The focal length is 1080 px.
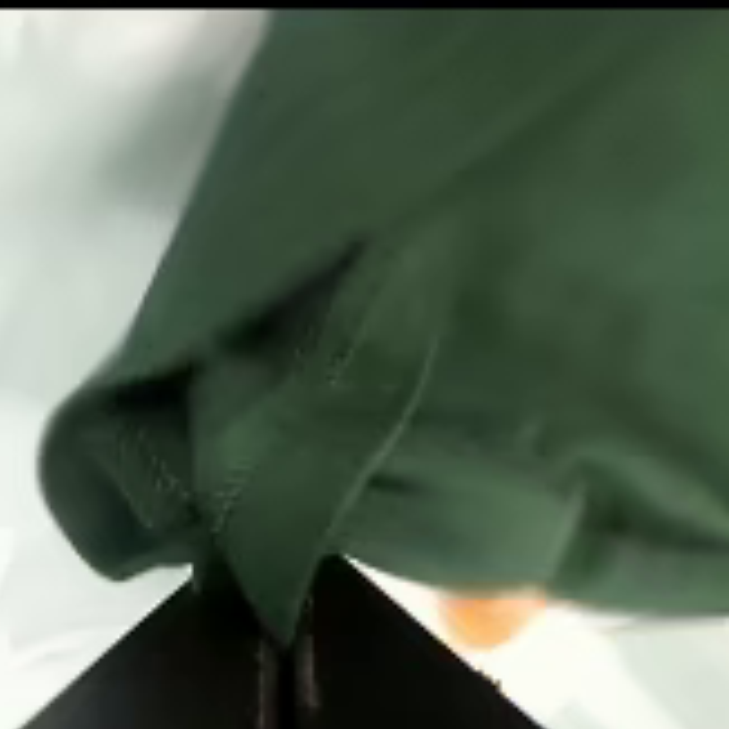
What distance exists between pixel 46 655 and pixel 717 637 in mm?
217

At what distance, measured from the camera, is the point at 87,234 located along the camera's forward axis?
180 millimetres

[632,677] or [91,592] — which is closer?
[91,592]

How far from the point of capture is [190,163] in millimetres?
185

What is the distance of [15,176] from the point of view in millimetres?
171

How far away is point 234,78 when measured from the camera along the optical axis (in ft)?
0.60

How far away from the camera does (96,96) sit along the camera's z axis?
6.74 inches

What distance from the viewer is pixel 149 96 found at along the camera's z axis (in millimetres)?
175

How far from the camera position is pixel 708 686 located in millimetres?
357

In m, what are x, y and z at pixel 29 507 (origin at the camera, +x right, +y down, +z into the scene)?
(-0.064, 0.028, 0.203)

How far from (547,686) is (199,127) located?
20.3 centimetres

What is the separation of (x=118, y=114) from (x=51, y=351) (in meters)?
0.04

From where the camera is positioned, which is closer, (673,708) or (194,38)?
(194,38)

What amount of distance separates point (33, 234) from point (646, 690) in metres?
0.25

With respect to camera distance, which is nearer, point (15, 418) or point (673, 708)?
point (15, 418)

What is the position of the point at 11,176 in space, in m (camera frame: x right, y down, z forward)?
(-0.057, -0.030, 0.171)

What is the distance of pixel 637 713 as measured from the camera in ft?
1.13

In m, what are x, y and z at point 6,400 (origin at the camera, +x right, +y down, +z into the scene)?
(-0.064, 0.006, 0.189)

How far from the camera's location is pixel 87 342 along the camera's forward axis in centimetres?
19.0
